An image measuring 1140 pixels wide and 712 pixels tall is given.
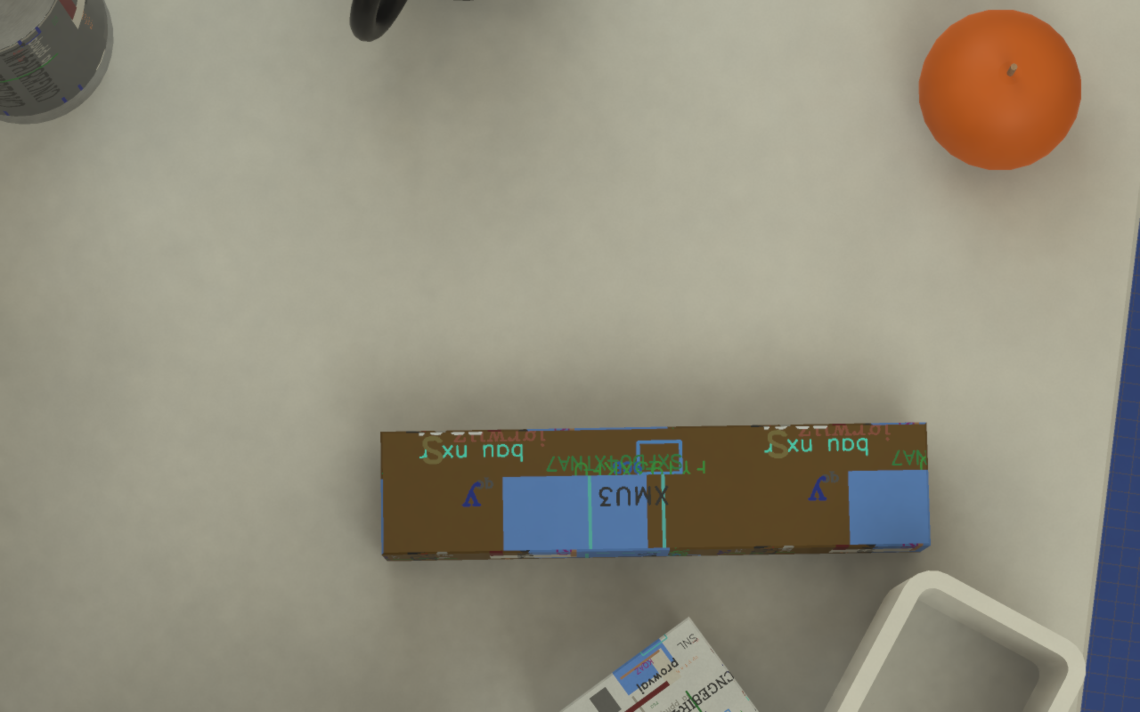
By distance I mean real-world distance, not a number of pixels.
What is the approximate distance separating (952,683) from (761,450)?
0.12m

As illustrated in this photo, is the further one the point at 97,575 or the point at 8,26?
the point at 97,575

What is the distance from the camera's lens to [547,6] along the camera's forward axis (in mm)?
1193

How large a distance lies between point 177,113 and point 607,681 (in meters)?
0.28

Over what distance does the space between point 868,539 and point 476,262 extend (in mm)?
188

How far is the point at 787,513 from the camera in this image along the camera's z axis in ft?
3.70

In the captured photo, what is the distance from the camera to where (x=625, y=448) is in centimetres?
113.2

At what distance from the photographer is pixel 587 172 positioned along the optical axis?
1.18m

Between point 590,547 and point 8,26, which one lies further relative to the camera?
point 590,547

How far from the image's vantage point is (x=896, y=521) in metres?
1.13

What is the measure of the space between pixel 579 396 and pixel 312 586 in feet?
0.41

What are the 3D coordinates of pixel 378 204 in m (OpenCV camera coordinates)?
(-0.074, -0.059, 1.182)

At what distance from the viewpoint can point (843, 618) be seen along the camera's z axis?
116.0cm

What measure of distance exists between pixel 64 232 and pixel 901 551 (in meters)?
0.35

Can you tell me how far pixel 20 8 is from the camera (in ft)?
3.45

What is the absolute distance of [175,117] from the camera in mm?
1187

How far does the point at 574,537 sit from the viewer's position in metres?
1.13

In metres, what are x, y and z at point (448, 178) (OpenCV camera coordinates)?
(-0.047, -0.069, 1.184)

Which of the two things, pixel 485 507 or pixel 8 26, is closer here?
pixel 8 26

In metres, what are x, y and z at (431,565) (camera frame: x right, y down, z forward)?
(-0.053, 0.080, 1.164)

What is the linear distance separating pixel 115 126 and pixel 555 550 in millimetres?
244
